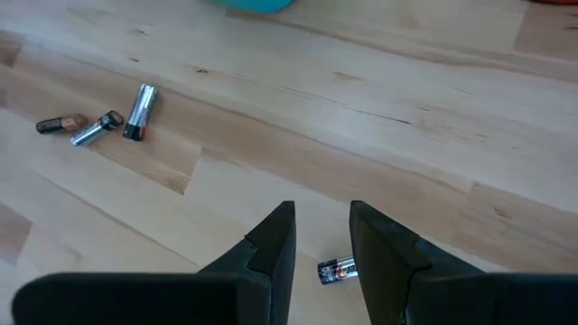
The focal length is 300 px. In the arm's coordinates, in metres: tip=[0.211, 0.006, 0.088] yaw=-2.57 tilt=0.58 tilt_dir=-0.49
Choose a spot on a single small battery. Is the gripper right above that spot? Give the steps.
Single small battery: pixel (336, 269)
Going straight down, the gripper lands at: (352, 212)
Error right in the image ~ -0.010 m
Error up in the image ~ -0.036 m
Image right, in the arm's axes = (cos(yaw), sin(yaw)) = (cos(-2.57), sin(-2.57)) = (-0.841, -0.541)
Image up, in the arm's axes = (-sin(yaw), cos(yaw)) = (0.541, -0.841)
Move = error right * image right + error up * image up = -0.010 * (-0.841, -0.541) + (-0.036) * (0.541, -0.841) = (-0.011, 0.036) m
New position = tip + move = (0.211, 0.006) + (-0.011, 0.036) = (0.200, 0.042) m
Length of the move = sqrt((-0.011)**2 + 0.036**2) = 0.038 m
Lined up (within 0.02 m)? 0.038 >= 0.02, so no
